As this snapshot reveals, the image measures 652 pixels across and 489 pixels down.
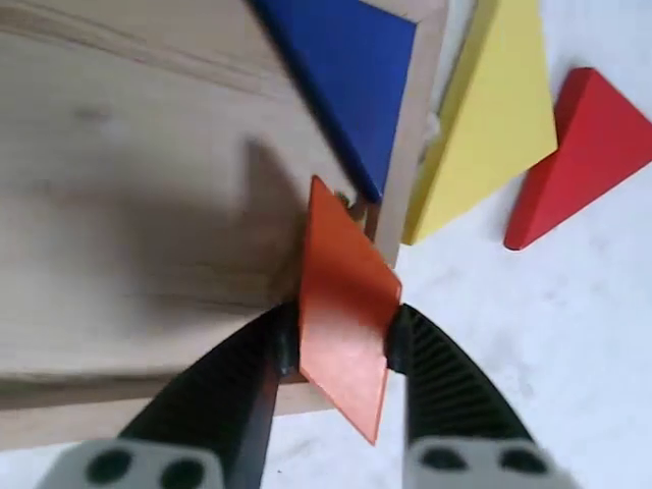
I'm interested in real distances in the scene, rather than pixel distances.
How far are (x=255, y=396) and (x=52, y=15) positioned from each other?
0.283 ft

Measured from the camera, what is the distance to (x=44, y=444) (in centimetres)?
10.9

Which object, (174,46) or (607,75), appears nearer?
(174,46)

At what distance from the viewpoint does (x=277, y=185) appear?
0.423 ft

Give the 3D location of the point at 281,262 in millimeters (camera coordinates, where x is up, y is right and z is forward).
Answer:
(-7, -11, 135)

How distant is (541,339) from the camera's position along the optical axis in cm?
23.1

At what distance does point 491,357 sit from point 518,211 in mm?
69

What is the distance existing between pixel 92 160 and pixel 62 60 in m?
0.021

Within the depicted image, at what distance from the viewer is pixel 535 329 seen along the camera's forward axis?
0.226 metres

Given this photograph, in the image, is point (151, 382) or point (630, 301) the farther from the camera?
point (630, 301)

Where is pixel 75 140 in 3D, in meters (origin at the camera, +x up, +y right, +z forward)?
(0.021, -0.053, 0.101)

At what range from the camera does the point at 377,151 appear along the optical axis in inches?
5.47

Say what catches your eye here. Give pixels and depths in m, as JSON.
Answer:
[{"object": "tray", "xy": [121, 205], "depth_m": 0.109}, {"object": "blue triangle", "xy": [346, 82], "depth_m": 0.128}]

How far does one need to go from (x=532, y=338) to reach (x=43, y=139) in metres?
0.218

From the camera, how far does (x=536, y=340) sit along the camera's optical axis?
229mm

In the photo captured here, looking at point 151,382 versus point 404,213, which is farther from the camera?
point 404,213

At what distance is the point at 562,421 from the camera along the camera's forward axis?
0.263 m

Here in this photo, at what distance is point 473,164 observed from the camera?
163mm
